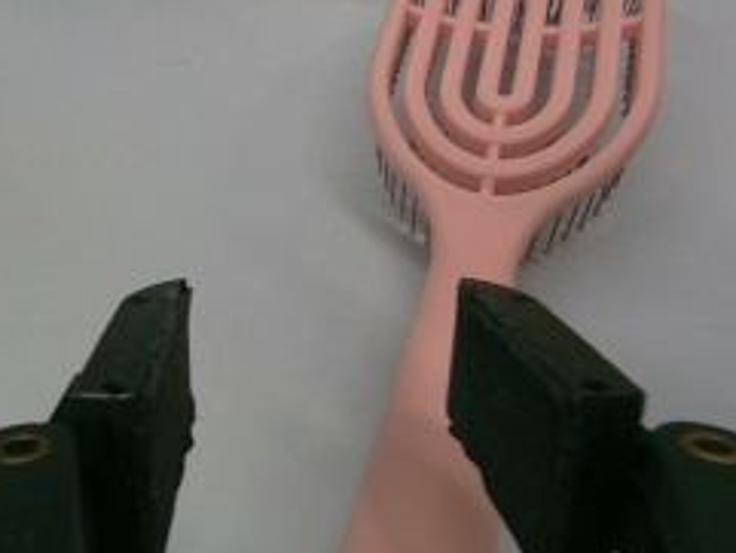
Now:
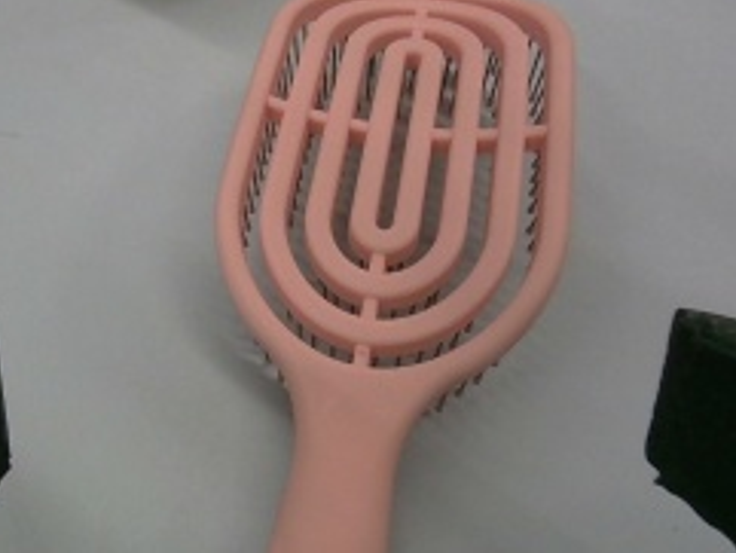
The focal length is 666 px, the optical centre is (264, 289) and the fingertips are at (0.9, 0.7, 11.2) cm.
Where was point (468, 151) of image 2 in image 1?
[574, 41]
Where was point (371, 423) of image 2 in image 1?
[495, 233]
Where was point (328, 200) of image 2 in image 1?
[458, 77]
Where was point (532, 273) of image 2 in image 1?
[628, 121]
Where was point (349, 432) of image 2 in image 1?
[478, 238]
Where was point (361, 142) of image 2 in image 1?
[484, 39]
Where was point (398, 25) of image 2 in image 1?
out of view
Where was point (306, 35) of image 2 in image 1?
out of view
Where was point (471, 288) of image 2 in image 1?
[577, 134]
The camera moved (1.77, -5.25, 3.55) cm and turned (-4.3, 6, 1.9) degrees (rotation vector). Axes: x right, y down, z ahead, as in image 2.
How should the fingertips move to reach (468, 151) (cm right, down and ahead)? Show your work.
In image 1: (574, 41)
Lens distortion: small
Corrected for the turn = (574, 41) rotated by (4.3, -6, -1.9) degrees = (492, -15)
Disparity in y = -15 − 151 = -166 px
Pixels from centre = -15 − 289 = -304 px
Depth = (focal length × move down − pixels from centre × move ahead) ÷ disparity = (666 × (-5.25) − (-304) × 3.55) ÷ (-166) = (-3496.5 − (-1079.2)) ÷ (-166) = -2417.3 ÷ (-166) = 14.6 cm
Right of the camera = (x − centre x) × depth ÷ focal length = (468 − 264) × 14.6 ÷ 666 = 4.5 cm
Down from the camera = (y − centre y) × depth ÷ focal length = (151 − 289) × 14.6 ÷ 666 = -3.0 cm
From the fingertips = (right, down, depth) − fingertips = (4.5, -3.0, 14.6) − (0.9, 0.7, 11.2) = (3.6, -3.7, 3.4) cm
Between the fingers? no
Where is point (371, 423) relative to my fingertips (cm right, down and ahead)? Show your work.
In image 1: (495, 233)
Lens distortion: small
Corrected for the turn = (495, 233) rotated by (4.3, -6, -1.9) degrees = (418, 178)
Disparity in y = 178 − 423 = -245 px
Pixels from centre = 178 − 289 = -111 px
Depth = (focal length × move down − pixels from centre × move ahead) ÷ disparity = (666 × (-5.25) − (-111) × 3.55) ÷ (-245) = (-3496.5 − (-394.05)) ÷ (-245) = -3102.45 ÷ (-245) = 12.7 cm
Right of the camera = (x − centre x) × depth ÷ focal length = (371 − 264) × 12.7 ÷ 666 = 2.0 cm
Down from the camera = (y − centre y) × depth ÷ focal length = (423 − 289) × 12.7 ÷ 666 = 2.6 cm
From the fingertips = (right, down, depth) − fingertips = (2.0, 2.6, 12.7) − (0.9, 0.7, 11.2) = (1.1, 1.9, 1.5) cm
Between the fingers? no
